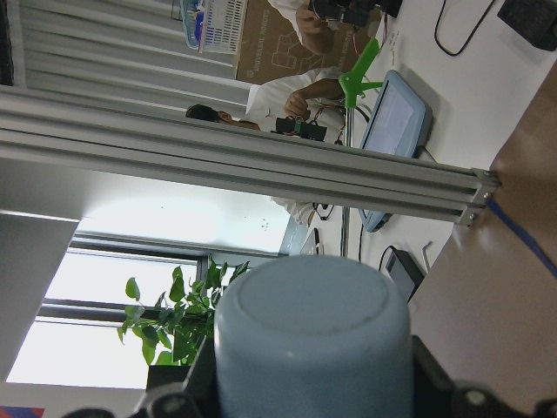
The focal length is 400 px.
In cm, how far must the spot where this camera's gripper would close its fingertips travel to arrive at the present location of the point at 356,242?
85.9

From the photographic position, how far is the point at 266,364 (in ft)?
0.324

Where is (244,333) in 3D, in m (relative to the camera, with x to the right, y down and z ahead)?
(-0.009, 0.032, 0.105)

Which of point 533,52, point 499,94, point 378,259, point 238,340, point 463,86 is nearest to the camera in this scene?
point 238,340

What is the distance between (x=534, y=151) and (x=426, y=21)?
50.7cm

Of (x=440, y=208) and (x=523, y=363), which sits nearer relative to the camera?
(x=523, y=363)

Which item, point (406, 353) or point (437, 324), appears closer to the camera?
point (406, 353)

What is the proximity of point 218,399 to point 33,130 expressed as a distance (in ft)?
1.116

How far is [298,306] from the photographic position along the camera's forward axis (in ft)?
0.371

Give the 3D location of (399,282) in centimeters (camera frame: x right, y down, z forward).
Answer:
(21.5, 13.2, 72.9)

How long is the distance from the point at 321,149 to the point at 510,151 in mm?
218

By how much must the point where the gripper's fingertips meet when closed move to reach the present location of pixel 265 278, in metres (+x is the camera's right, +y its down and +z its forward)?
(-0.016, -0.036, -0.033)

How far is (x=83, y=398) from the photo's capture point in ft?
7.953

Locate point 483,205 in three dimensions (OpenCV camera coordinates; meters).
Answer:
(0.238, -0.004, 0.475)

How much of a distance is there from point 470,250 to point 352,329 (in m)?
0.446

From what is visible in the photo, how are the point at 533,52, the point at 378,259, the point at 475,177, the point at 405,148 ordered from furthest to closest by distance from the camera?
the point at 378,259 → the point at 405,148 → the point at 533,52 → the point at 475,177

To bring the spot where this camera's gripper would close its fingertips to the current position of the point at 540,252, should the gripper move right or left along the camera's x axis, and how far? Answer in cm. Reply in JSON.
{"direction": "right", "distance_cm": 24.6}

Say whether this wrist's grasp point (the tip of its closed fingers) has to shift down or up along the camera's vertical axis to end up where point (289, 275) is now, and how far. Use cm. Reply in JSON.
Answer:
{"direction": "up", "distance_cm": 3.7}

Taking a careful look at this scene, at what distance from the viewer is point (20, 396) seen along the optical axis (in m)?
2.337

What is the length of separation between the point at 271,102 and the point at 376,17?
50.4 cm

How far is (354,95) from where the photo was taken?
917 mm

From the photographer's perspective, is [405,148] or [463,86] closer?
[463,86]

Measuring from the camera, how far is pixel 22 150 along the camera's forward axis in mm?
373

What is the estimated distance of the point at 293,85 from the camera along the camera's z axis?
1.435m

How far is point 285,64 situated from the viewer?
2373 mm

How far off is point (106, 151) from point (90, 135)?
0.020 metres

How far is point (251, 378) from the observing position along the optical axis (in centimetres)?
10.2
